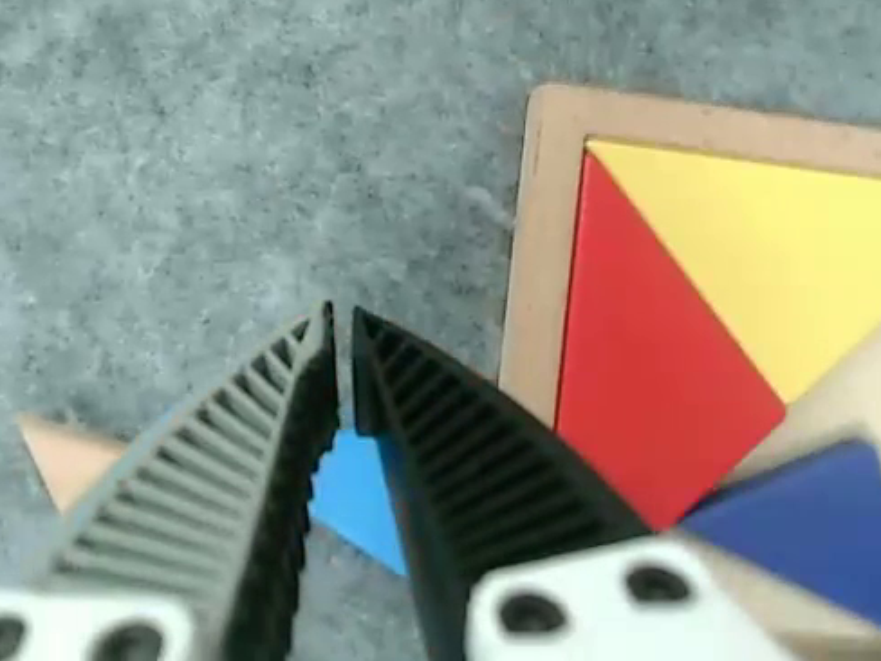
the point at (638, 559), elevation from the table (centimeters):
9.2
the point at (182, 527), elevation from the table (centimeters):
7.8
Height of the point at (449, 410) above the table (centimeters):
6.1
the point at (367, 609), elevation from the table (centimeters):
0.0
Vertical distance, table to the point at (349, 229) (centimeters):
0.0
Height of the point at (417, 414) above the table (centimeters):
6.0
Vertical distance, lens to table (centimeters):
16.6
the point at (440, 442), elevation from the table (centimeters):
6.7
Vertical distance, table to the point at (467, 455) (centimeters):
7.0
